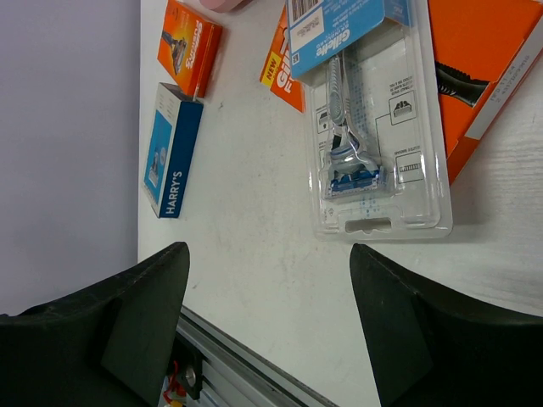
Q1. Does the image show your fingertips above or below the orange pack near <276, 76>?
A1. In the image, the fingertips are below the orange pack near <276, 76>.

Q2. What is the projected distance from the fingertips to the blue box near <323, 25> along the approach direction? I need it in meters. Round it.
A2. Roughly 0.14m ahead of the tips.

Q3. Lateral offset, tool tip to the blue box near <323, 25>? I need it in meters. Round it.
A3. 0.04m right.

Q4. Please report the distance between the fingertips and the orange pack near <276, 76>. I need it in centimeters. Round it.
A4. Close to 19cm.

